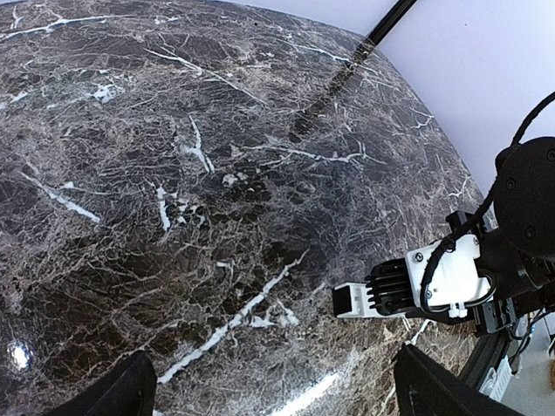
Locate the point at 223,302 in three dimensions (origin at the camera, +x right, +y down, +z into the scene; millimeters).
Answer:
(-41, 72, 220)

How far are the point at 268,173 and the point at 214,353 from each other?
0.590 ft

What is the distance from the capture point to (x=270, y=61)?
1.344 feet

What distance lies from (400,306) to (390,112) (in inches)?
17.91

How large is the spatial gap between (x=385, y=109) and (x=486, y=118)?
336 mm

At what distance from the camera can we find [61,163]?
0.20m

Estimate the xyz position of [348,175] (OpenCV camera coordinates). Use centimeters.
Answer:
(8.8, -4.0, 36.4)

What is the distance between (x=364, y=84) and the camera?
53.1 cm

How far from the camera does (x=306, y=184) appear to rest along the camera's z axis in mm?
322

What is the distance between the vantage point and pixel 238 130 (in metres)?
0.31

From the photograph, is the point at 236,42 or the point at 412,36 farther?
the point at 412,36

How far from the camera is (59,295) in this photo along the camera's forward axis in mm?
162

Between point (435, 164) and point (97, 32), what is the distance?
59.9cm

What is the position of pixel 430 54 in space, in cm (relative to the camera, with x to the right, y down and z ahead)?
(42.6, -42.4, 68.2)

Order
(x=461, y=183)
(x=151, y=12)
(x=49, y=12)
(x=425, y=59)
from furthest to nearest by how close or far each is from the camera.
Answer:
(x=425, y=59) → (x=461, y=183) → (x=151, y=12) → (x=49, y=12)

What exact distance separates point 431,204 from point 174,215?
39.1 cm

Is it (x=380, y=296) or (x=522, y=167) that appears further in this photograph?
(x=380, y=296)

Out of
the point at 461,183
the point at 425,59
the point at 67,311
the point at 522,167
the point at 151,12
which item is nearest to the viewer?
the point at 522,167

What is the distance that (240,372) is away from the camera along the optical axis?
0.20 metres

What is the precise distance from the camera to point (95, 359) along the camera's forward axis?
0.511ft

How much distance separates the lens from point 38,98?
212 mm

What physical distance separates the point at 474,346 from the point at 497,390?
0.351 ft

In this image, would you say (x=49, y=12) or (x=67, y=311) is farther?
(x=49, y=12)
